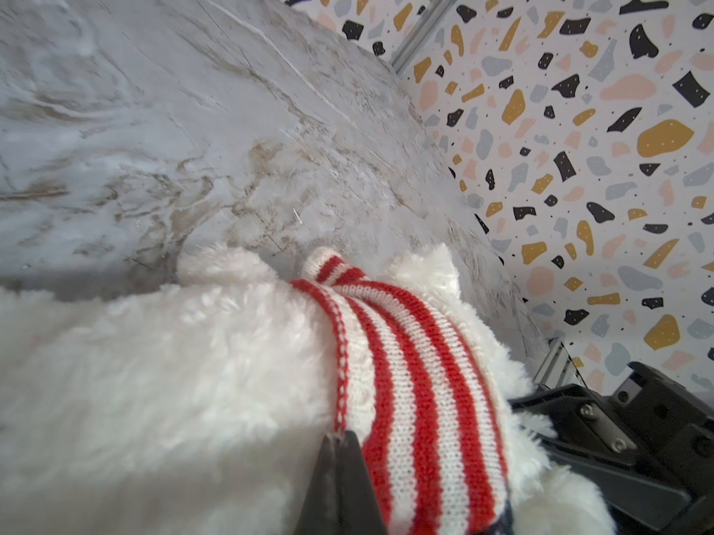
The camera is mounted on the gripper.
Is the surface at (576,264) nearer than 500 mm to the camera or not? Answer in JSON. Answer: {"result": false}
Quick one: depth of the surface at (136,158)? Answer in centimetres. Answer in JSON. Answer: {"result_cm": 22.6}
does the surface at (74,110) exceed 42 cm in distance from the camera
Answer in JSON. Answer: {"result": false}
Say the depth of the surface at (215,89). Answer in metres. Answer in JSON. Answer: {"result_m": 0.318}
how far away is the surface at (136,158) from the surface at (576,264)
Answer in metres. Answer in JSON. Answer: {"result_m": 0.764}
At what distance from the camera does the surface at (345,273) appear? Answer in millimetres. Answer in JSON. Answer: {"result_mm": 166}
